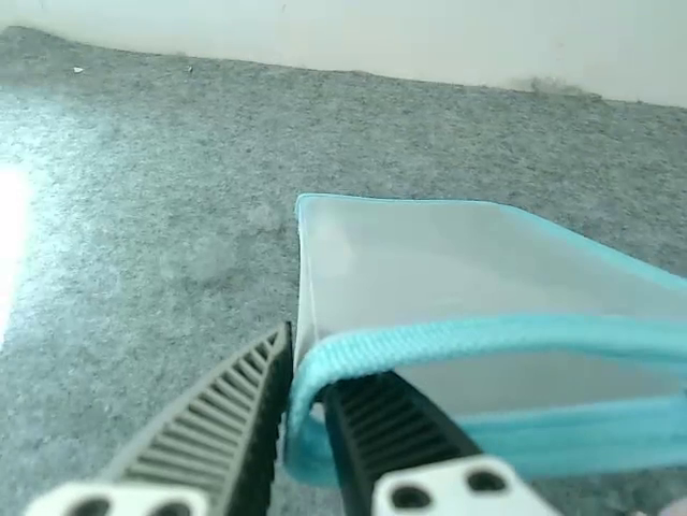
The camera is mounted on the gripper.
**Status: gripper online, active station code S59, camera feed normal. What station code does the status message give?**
S59

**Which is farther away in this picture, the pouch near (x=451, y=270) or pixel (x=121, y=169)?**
Pixel (x=121, y=169)

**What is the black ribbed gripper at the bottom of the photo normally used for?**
It is used for gripping and holding objects.

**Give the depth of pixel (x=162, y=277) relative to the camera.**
Approx. 10.9in

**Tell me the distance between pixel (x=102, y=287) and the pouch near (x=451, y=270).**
Approx. 7.5in

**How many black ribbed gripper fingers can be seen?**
There are two gripper fingers.

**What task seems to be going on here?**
Gripping the edge of a pouch

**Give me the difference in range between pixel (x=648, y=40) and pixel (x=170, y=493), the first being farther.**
Approx. 11.8in

